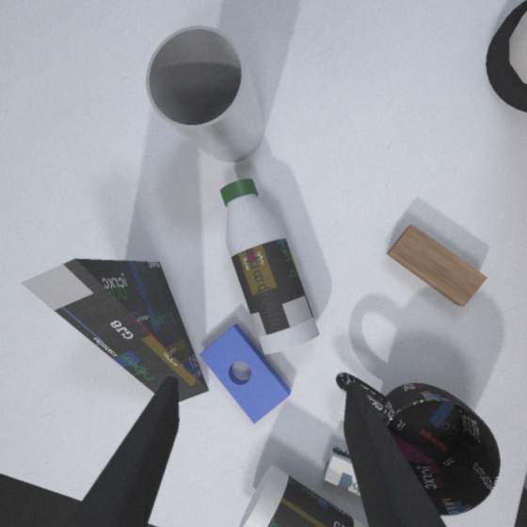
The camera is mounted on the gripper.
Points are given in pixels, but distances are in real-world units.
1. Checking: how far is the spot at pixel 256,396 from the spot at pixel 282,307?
91 mm
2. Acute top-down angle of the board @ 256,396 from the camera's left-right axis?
50°
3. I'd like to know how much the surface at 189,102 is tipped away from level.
87°
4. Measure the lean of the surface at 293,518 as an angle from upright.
55°
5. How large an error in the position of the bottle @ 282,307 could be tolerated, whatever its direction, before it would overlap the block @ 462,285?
75 mm
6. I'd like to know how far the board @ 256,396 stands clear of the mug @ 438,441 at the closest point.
46 mm
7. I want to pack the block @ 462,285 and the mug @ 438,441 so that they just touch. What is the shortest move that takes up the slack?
66 mm
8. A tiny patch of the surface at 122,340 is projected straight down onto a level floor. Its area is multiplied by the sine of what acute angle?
45°
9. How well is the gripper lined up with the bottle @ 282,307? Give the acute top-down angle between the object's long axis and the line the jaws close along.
69°
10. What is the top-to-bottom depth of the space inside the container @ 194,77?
101 mm
